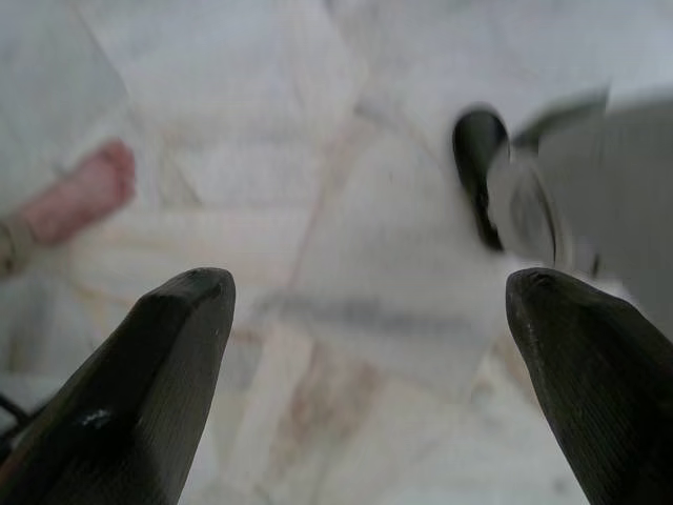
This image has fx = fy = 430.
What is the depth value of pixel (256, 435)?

Pixel (256, 435) appears at a camera distance of 26.9 inches.

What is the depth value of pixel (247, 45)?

Pixel (247, 45) appears at a camera distance of 23.2 inches.

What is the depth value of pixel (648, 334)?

Pixel (648, 334) appears at a camera distance of 2.6 inches.

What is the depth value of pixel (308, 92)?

Pixel (308, 92) appears at a camera distance of 23.0 inches.

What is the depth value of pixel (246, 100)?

Pixel (246, 100) appears at a camera distance of 23.7 inches.

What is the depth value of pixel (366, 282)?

Pixel (366, 282) appears at a camera distance of 23.9 inches.

